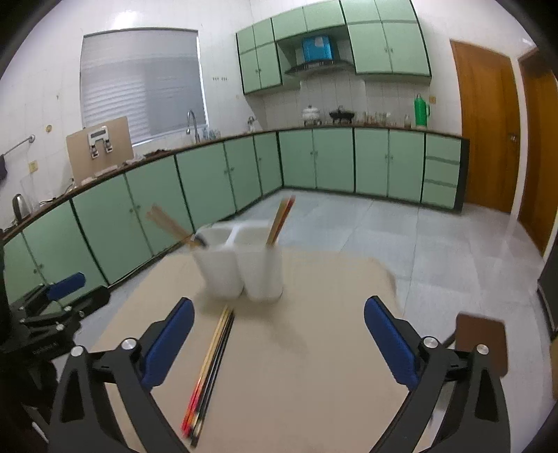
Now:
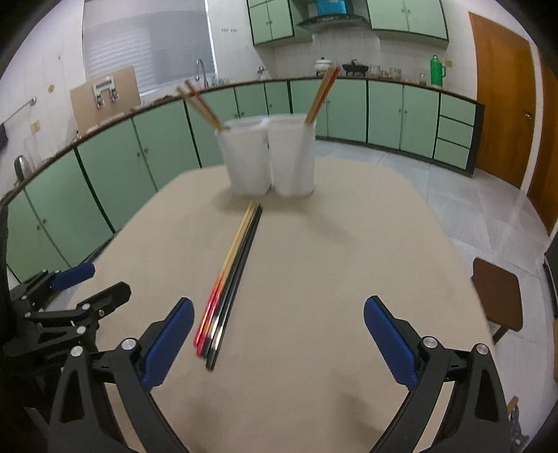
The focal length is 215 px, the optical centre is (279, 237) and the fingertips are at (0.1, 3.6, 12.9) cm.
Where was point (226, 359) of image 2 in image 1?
[206, 441]
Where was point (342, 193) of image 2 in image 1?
[307, 297]
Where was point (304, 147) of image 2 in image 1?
[267, 266]
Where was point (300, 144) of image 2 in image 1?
[262, 264]
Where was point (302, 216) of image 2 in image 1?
[268, 325]
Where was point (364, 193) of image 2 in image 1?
[328, 296]
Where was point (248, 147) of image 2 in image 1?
[220, 263]
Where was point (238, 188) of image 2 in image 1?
[214, 291]
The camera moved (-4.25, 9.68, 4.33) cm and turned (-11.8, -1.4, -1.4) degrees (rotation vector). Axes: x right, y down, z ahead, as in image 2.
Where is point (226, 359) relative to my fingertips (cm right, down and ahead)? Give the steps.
Match in image 1: (206, 441)
Lens distortion: too large to triangulate
Estimated depth ≈ 14.9 cm
Right of the camera ≈ -4.3 cm
Down from the camera ≈ 9.9 cm
From the fingertips = (right, down, depth) - fingertips = (-4.3, 9.9, 14.9) - (0.1, 3.6, 12.9) = (-4.4, 6.3, 2.0) cm
Between the fingers? no
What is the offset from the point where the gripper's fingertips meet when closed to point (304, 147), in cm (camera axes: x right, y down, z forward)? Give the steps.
Match in image 1: (267, 266)
Lens distortion: too large to triangulate
Estimated depth ≈ 27.0 cm
Right of the camera ≈ 3.4 cm
Down from the camera ≈ -12.2 cm
From the fingertips = (right, down, depth) - fingertips = (3.4, -12.2, 27.0) - (0.1, 3.6, 12.9) = (3.3, -15.8, 14.1) cm
Between the fingers? no
